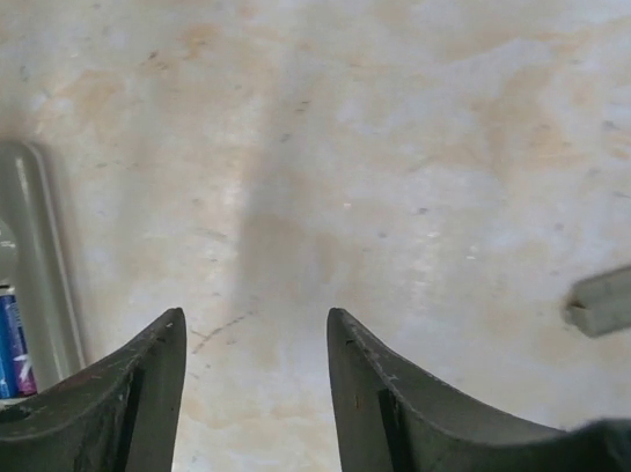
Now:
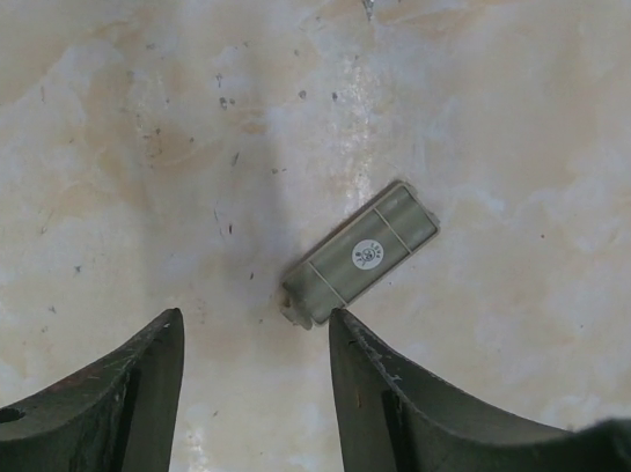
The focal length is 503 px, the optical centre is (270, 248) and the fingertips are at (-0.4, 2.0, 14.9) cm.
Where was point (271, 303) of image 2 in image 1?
[556, 304]
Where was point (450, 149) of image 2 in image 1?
out of view
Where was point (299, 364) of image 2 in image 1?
[558, 365]
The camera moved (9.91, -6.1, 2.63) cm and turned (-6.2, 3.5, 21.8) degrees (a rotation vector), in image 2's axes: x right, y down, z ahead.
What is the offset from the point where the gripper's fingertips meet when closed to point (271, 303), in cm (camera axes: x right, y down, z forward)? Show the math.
Match in image 1: (556, 304)
Lens distortion: small
Without the rotation = (556, 304) rotated by (6.2, -3.5, -21.8) degrees = (509, 148)
Disparity in x = 509 - 271 = 238 px
Pixels from centre = 509 - 270 = 239 px
Depth = (focal length · move right - pixels from centre · move ahead) / disparity = (503 · 9.91 - 239 · 2.63) / 238 = (4984.73 - 628.57) / 238 = 4356.16 / 238 = 18.3 cm
Right of the camera = (x - centre x) · depth / focal length = (271 - 270) · 18.3 / 503 = 0.0 cm
Down from the camera = (y - centre y) · depth / focal length = (303 - 248) · 18.3 / 503 = 2.0 cm
From the fingertips = (right, down, depth) - fingertips = (0.0, 2.0, 18.3) - (-0.4, 2.0, 14.9) = (0.4, 0.0, 3.4) cm
Would the fingertips close on that exact spot? no
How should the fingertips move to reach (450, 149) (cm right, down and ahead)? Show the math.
Match in image 1: out of view, so can't triangulate
Depth by eye ≈ 16.7 cm
Right of the camera = (x - centre x) · depth / focal length = (450 - 270) · 16.7 / 503 = 6.0 cm
Down from the camera = (y - centre y) · depth / focal length = (149 - 248) · 16.7 / 503 = -3.3 cm
From the fingertips = (right, down, depth) - fingertips = (6.0, -3.3, 16.7) - (-0.4, 2.0, 14.9) = (6.4, -5.3, 1.8) cm
Would the fingertips close on that exact spot? no
